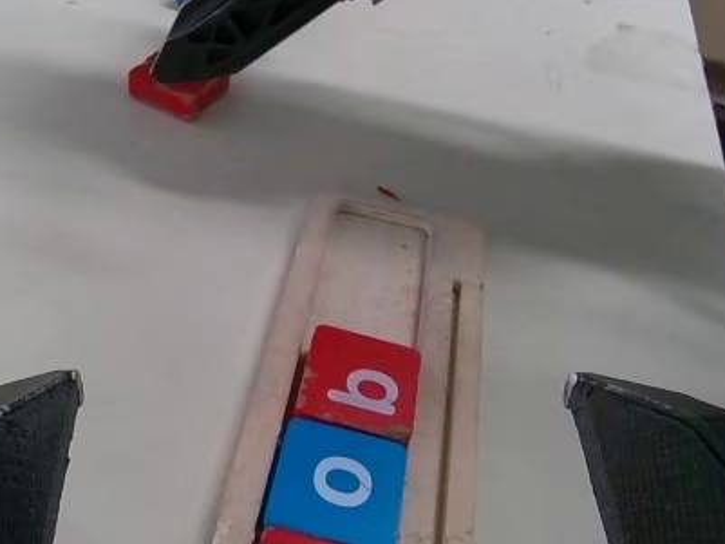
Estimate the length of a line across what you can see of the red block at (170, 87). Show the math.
True span ≈ 3.5 cm
Endpoints: (128, 75), (215, 101)
Apparent span = √((215 - 128)² + (101 - 75)²) = 91 px
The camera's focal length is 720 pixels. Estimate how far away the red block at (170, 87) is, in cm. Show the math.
Distance = focal length · true span / apparent span = 720 · 3.5 / 91 = 27.7 cm
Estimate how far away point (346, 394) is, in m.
0.177
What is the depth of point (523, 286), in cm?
22.6
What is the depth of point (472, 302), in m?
0.211
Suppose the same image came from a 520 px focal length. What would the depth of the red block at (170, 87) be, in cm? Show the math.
Distance = focal length · true span / apparent span = 520 · 3.5 / 91 = 20.0 cm
